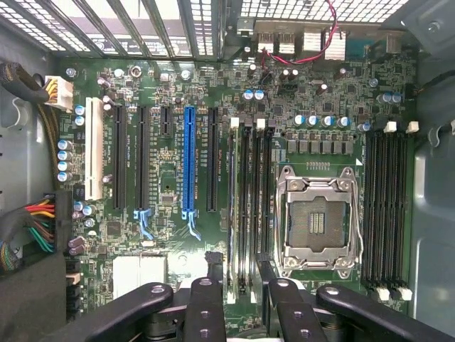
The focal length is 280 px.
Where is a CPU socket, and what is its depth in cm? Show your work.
Pixel: (316, 235)
Edges: (317, 269), (320, 177)
Apparent size = sqrt((320 - 317)**2 + (269 - 177)**2) = 92 px
True size ~ 8.3 cm
Depth = focal length * true size / apparent size = 280 * 8.3 / 92 = 25.3 cm
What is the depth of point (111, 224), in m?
0.248
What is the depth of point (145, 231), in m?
0.235
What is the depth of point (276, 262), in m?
0.254
